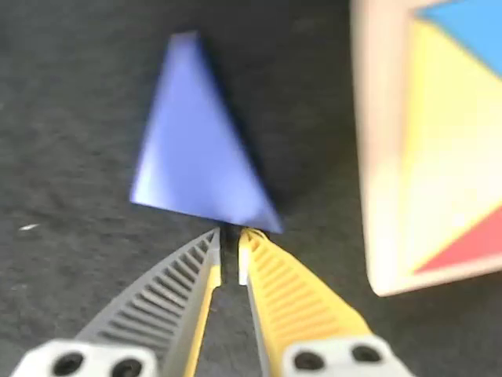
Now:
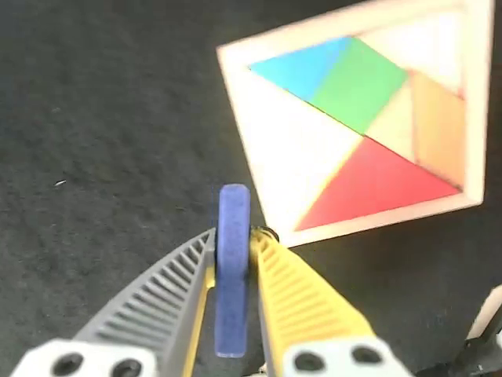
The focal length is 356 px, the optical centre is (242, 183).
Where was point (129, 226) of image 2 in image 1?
hidden
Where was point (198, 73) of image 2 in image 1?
[310, 27]
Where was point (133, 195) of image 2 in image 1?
[165, 237]
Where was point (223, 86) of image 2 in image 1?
[356, 54]
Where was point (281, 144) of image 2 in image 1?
[430, 152]
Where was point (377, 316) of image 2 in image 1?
[474, 343]
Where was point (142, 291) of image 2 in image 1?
on the gripper
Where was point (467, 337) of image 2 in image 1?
out of view
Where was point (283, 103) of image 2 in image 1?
[459, 84]
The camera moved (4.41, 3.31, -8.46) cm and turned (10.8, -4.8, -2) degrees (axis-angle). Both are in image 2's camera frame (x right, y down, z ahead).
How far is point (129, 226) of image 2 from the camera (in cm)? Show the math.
Same point in image 1: hidden, so can't triangulate
Estimated depth ≈ 21.1 cm
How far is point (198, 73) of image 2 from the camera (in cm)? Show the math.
Same point in image 1: (310, 27)
Lens distortion: small
With the camera's turn undone = (310, 27) rotated by (-10.8, 4.8, 2) degrees = (340, 102)
Parallax in x = 340 − 198 = 142 px
Pixels from centre = 340 − 242 = 98 px
Depth = (focal length × move right − pixels from centre × move ahead) / parallax = (356 × 4.41 − 98 × (-8.46)) / 142 = (1569.96 − (-829.08)) / 142 = 2399.04 / 142 = 16.9 cm
